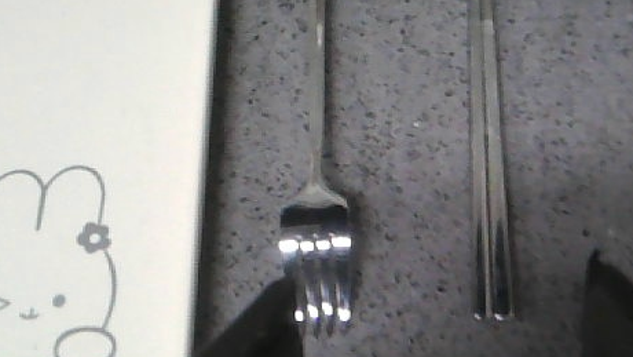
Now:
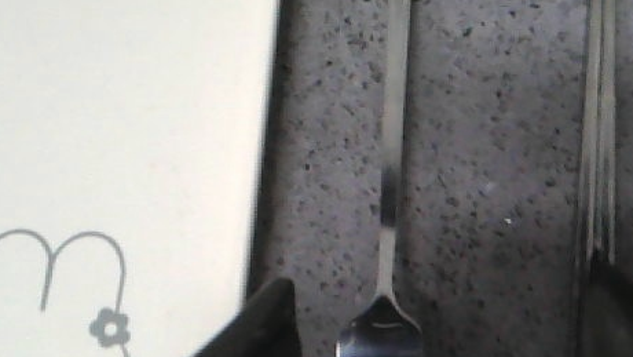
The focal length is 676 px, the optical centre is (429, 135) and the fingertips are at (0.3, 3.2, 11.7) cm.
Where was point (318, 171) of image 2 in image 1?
[260, 103]
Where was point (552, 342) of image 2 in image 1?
[459, 212]
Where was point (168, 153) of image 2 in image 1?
[136, 100]
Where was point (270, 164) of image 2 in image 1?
[220, 102]
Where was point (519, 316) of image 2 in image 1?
[431, 195]
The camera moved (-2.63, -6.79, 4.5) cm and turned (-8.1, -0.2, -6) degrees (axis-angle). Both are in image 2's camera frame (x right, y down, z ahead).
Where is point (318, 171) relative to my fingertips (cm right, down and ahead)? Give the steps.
Match in image 1: (260, 103)
Lens distortion: small
With the camera's turn undone = (260, 103) rotated by (8.1, 0.2, 6) degrees = (269, -12)
Parallax in y = -12 - 171 = -183 px
Pixels from centre = -12 - 135 = -147 px
Depth = (focal length × move down - pixels from centre × move ahead) / parallax = (676 × (-6.79) - (-147) × 4.5) / (-183) = (-4590.04 - (-661.5)) / (-183) = -3928.54 / (-183) = 21.5 cm
Right of the camera = (x - centre x) × depth / focal length = (318 - 429) × 21.5 / 676 = -3.5 cm
Down from the camera = (y - centre y) × depth / focal length = (171 - 135) × 21.5 / 676 = 1.1 cm
From the fingertips = (right, down, depth) - fingertips = (-3.5, 1.1, 21.5) - (0.3, 3.2, 11.7) = (-3.8, -2.1, 9.8) cm
Is that point where the fingertips would close? no
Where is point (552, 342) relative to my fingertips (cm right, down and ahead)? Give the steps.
Match in image 1: (459, 212)
Lens distortion: small
With the camera's turn undone = (459, 212) rotated by (8.1, 0.2, 6) degrees = (458, 119)
Parallax in y = 119 - 342 = -223 px
Pixels from centre = 119 - 135 = -16 px
Depth = (focal length × move down - pixels from centre × move ahead) / parallax = (676 × (-6.79) - (-16) × 4.5) / (-223) = (-4590.04 - (-72)) / (-223) = -4518.04 / (-223) = 20.3 cm
Right of the camera = (x - centre x) × depth / focal length = (552 - 429) × 20.3 / 676 = 3.7 cm
Down from the camera = (y - centre y) × depth / focal length = (342 - 135) × 20.3 / 676 = 6.2 cm
From the fingertips = (right, down, depth) - fingertips = (3.7, 6.2, 20.3) - (0.3, 3.2, 11.7) = (3.4, 3.0, 8.6) cm
Is that point where the fingertips would close? no
